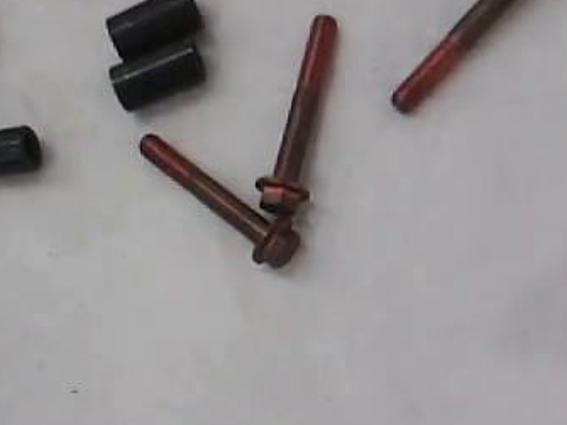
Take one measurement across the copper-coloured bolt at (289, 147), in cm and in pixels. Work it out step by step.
Actual size ≈ 7.5 cm
Edge pixels: (278, 214), (312, 24)
Size in the image = √((312 - 278)² + (214 - 24)²) = 193 px
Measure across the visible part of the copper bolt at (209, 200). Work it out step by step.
Actual size ≈ 6.4 cm
Edge pixels: (157, 168), (294, 253)
Size in the image = √((294 - 157)² + (253 - 168)²) = 161 px
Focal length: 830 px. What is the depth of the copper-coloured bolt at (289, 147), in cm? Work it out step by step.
Distance from the camera = focal length × actual size / size in the image = 830 × 7.5 / 193 = 32.3 cm
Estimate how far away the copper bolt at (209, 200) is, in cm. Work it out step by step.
Distance from the camera = focal length × actual size / size in the image = 830 × 6.4 / 161 = 33.0 cm
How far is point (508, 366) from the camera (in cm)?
30.0
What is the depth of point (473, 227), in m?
0.307
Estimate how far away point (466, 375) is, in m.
0.303
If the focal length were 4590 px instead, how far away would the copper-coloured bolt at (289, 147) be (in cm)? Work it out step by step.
Distance from the camera = focal length × actual size / size in the image = 4590 × 7.5 / 193 = 178.4 cm
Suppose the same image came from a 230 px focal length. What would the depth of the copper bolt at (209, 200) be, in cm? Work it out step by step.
Distance from the camera = focal length × actual size / size in the image = 230 × 6.4 / 161 = 9.1 cm
